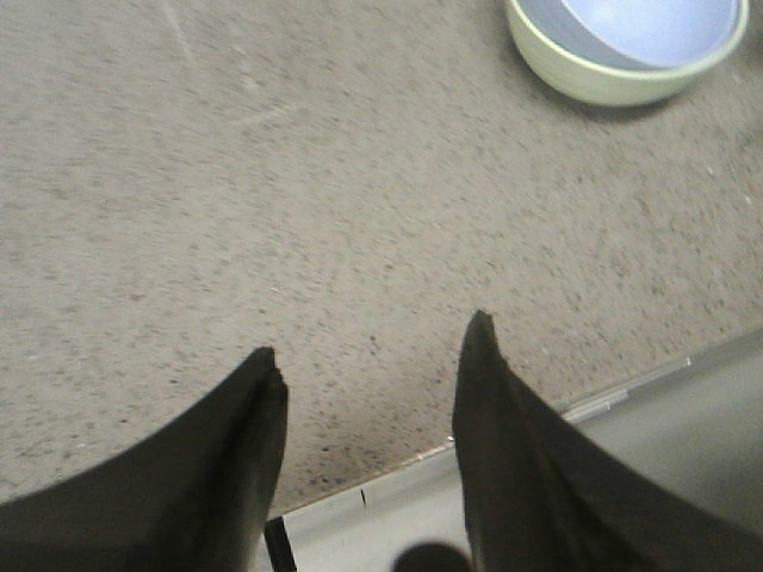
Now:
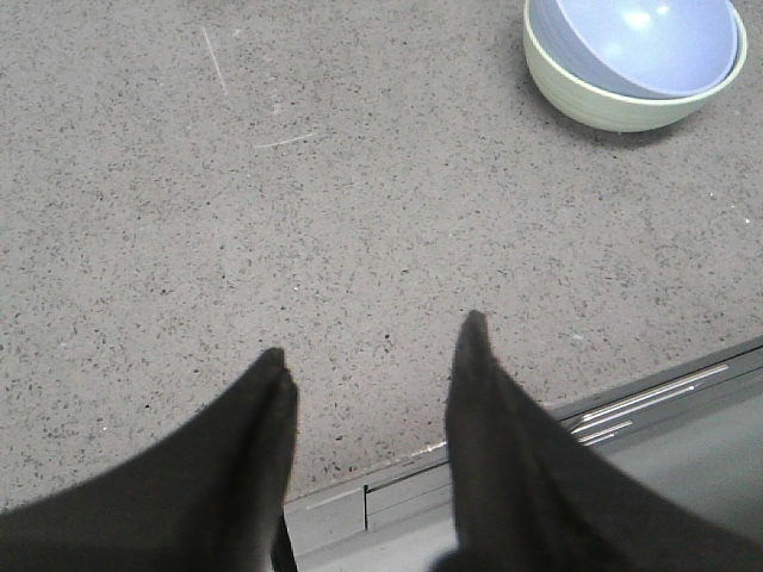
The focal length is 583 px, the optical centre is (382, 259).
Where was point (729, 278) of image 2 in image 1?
[728, 262]
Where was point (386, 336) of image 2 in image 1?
[372, 338]
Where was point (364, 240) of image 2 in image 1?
[345, 234]
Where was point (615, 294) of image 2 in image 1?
[610, 285]
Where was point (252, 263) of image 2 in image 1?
[227, 263]
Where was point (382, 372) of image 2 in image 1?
[368, 377]
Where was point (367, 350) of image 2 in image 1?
[353, 354]
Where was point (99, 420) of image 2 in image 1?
[74, 436]
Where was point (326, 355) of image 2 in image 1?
[309, 361]
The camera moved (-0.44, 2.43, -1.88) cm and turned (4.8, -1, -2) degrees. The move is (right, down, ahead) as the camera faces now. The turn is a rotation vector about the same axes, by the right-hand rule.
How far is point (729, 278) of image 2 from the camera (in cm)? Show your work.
Same point in image 1: (728, 262)
Lens distortion: small
With the camera's turn undone = (728, 262) rotated by (-4.8, 1, 2) degrees = (742, 324)
Shift in y = 324 - 278 = 46 px
Pixels from centre = 324 - 259 = 65 px
Depth = (focal length * move down - pixels from centre * move ahead) / shift = (583 * 2.43 - 65 * (-1.88)) / 46 = (1416.69 - (-122.2)) / 46 = 1538.89 / 46 = 33.5 cm
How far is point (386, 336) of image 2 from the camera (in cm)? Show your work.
Same point in image 1: (372, 338)
Lens distortion: small
With the camera's turn undone = (372, 338) rotated by (-4.8, 1, 2) degrees = (378, 388)
Shift in y = 388 - 336 = 52 px
Pixels from centre = 388 - 259 = 129 px
Depth = (focal length * move down - pixels from centre * move ahead) / shift = (583 * 2.43 - 129 * (-1.88)) / 52 = (1416.69 - (-242.52)) / 52 = 1659.21 / 52 = 31.9 cm
